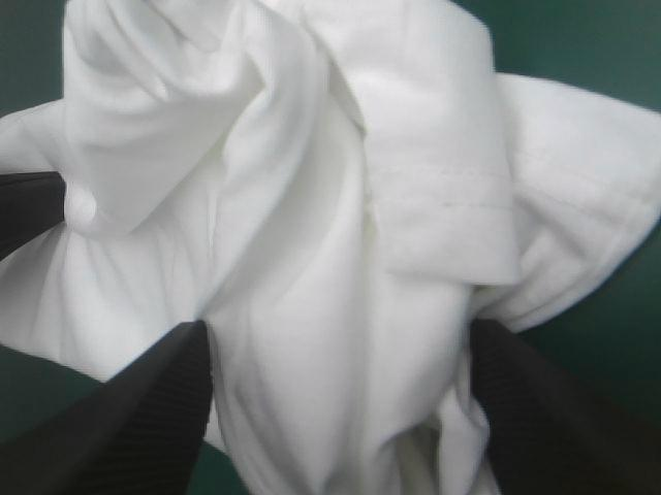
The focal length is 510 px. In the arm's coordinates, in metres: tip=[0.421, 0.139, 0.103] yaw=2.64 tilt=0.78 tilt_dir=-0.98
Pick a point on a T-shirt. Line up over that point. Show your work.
T-shirt: pixel (311, 206)
Going straight down, the gripper lands at: (334, 357)
Error right in the image ≈ 0.002 m
Error up in the image ≈ 0.036 m
Image right, in the arm's axes = (cos(yaw), sin(yaw)) = (cos(2.64), sin(2.64)) = (-0.877, 0.481)
Image up, in the arm's axes = (-sin(yaw), cos(yaw)) = (-0.481, -0.877)
Move = error right × image right + error up × image up = 0.002 × (-0.877, 0.481) + 0.036 × (-0.481, -0.877) = (-0.019, -0.031) m
Target = tip + move = (0.421, 0.139) + (-0.019, -0.031) = (0.402, 0.108) m
Distance to move = √((-0.019)² + (-0.031)²) = 0.036 m
Lined up before the move (within 0.02 m)? 0.036 ≥ 0.02, so no
